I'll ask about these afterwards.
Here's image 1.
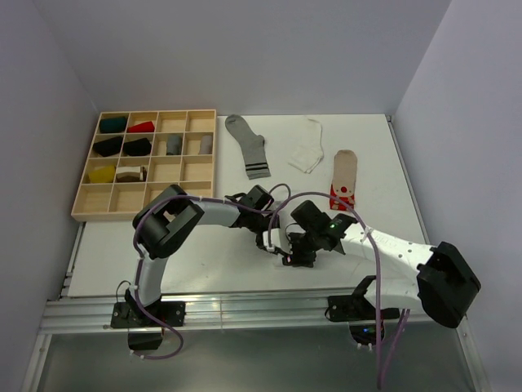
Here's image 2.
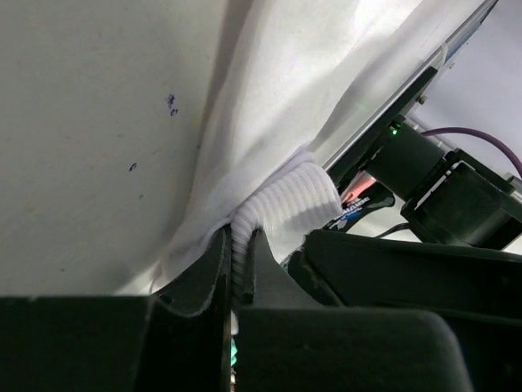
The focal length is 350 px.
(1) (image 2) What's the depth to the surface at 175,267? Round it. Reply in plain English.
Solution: The surface at 175,267 is at a depth of 14 centimeters.
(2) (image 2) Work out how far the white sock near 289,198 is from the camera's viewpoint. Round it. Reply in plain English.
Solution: The estimated depth of the white sock near 289,198 from the camera is 15 centimeters.
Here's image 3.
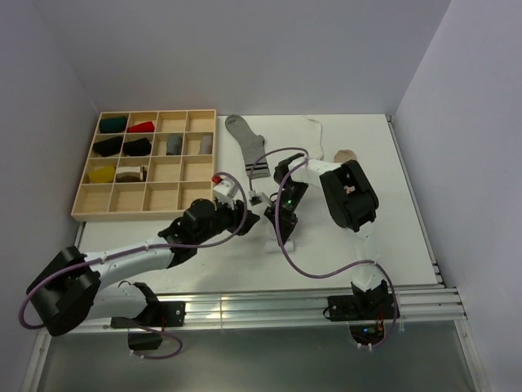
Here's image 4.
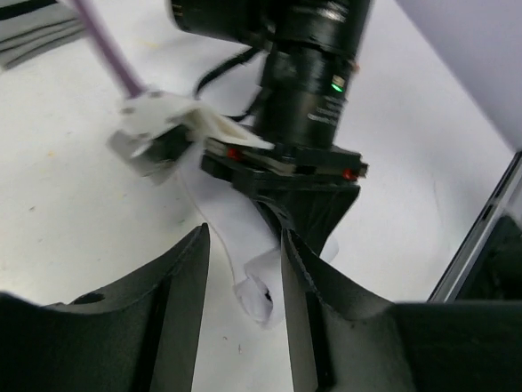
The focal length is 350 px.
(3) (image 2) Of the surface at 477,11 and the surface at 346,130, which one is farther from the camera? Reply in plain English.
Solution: Given the surface at 346,130 and the surface at 477,11, the farther one from the lens is the surface at 477,11.
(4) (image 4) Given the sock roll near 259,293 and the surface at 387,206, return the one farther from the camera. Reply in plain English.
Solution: For the sock roll near 259,293 versus the surface at 387,206, the deeper object is the surface at 387,206.
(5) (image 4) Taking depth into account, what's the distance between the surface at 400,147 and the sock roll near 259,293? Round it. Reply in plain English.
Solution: The actual distance between the surface at 400,147 and the sock roll near 259,293 is close to 28 centimeters.
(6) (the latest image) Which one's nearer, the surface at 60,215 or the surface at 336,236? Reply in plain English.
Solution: Of the surface at 60,215 and the surface at 336,236, nearest the camera position is the surface at 60,215.
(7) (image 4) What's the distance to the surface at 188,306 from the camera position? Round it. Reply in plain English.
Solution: Measured from the camera, the surface at 188,306 is 10 centimeters away.
